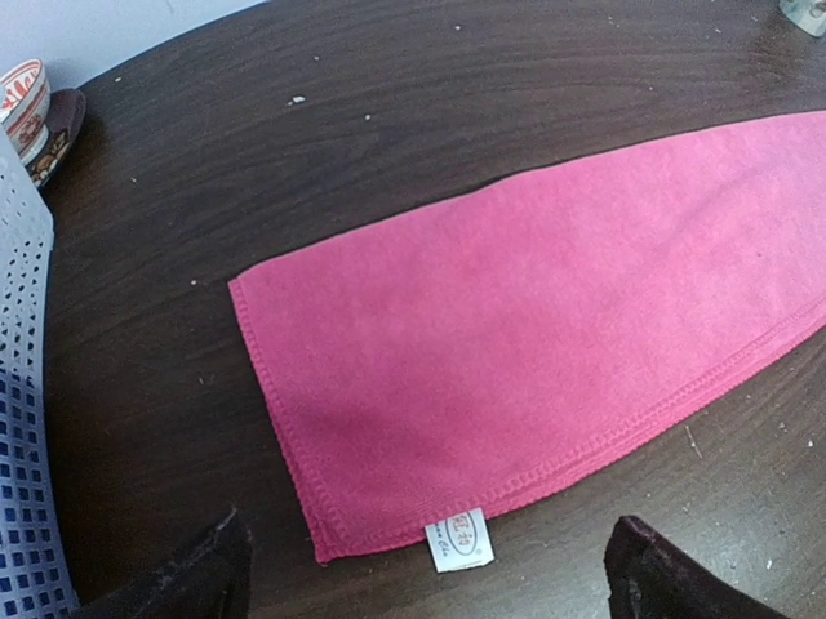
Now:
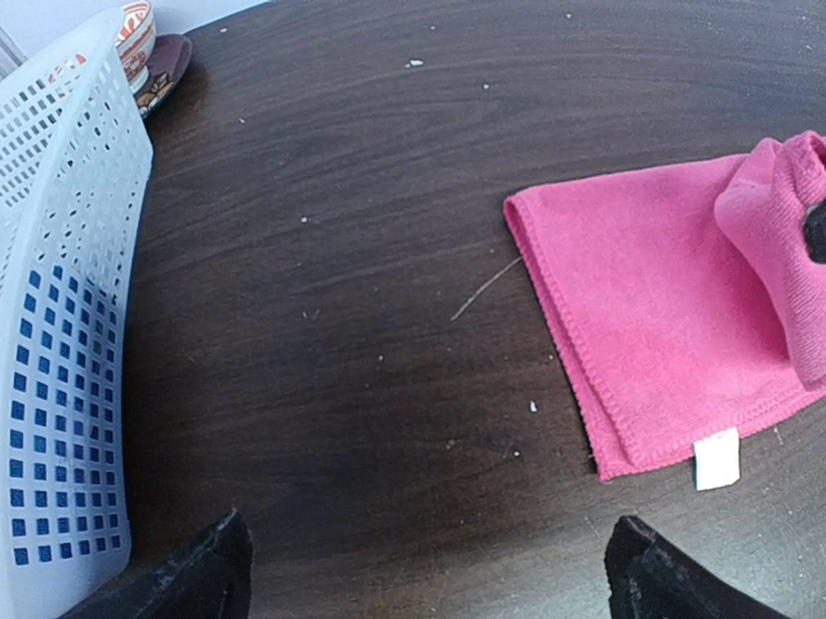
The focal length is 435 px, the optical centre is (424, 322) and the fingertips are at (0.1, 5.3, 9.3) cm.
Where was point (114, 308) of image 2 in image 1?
[30, 390]
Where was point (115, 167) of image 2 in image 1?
[13, 243]
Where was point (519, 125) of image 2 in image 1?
[401, 156]
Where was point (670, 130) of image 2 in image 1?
[564, 140]
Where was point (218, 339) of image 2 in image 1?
[128, 410]
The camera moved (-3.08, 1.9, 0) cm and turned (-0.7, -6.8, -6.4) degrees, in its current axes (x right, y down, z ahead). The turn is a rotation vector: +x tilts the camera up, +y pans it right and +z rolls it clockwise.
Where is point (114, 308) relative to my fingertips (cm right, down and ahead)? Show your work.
In image 1: (30, 390)
Lens distortion: too large to triangulate
Depth by eye ≈ 19.5 cm
Right of the camera ≈ -16.8 cm
Down from the camera ≈ -0.8 cm
From the fingertips = (right, down, depth) - fingertips = (-16.8, -0.8, 19.5) - (0.1, 5.3, 9.3) = (-16.9, -6.1, 10.2) cm
Between the fingers? no
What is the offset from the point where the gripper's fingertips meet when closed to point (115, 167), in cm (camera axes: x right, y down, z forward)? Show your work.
In image 1: (13, 243)
Lens distortion: large, but it has little effect on this depth
Corrected for the turn = (13, 243) rotated by (0.7, 6.8, 6.4) degrees = (110, 207)
Disparity in y = 207 - 167 = 40 px
Pixels from centre = 207 - 322 = -115 px
Depth = (focal length × move down - pixels from centre × move ahead) / disparity = (435 × 1.9 - (-115) × 0) / 40 = (826.5 - 0) / 40 = 826.5 / 40 = 20.7 cm
Right of the camera ≈ -18.8 cm
Down from the camera ≈ -9.4 cm
From the fingertips = (right, down, depth) - fingertips = (-18.8, -9.4, 20.7) - (0.1, 5.3, 9.3) = (-18.9, -14.7, 11.4) cm
Between the fingers? no
